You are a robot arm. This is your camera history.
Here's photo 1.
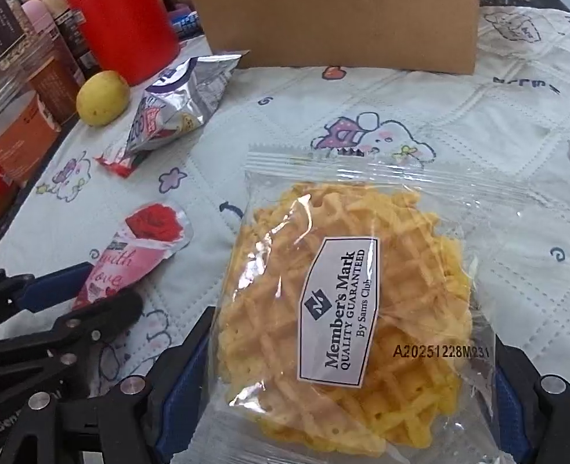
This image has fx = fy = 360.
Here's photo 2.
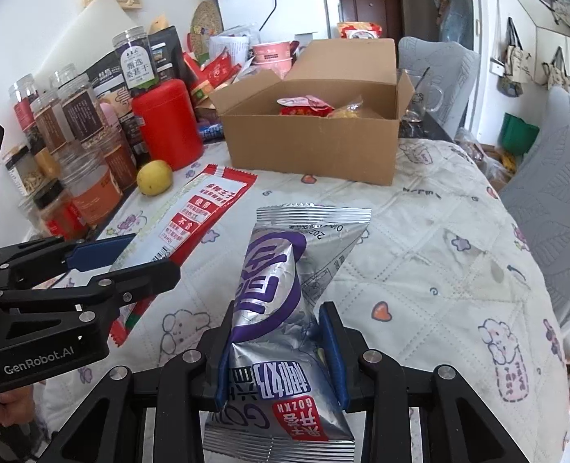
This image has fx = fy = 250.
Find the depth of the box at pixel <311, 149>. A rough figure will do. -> 30 cm
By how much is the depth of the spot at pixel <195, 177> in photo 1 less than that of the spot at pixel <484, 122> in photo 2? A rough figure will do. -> 117 cm
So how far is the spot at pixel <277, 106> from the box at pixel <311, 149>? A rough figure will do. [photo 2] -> 23 cm
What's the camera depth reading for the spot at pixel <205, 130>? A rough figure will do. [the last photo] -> 47 cm
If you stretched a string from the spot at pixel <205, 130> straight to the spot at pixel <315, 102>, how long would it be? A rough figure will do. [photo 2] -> 23 cm
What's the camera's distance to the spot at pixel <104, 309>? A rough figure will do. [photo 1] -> 16 cm
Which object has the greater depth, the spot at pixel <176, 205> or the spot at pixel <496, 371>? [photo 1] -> The spot at pixel <176, 205>
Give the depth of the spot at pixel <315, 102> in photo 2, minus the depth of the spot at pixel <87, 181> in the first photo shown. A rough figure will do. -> 10 cm
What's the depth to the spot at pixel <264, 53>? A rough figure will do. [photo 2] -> 43 cm
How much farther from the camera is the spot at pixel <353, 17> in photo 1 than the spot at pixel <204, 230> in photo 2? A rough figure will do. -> 7 cm
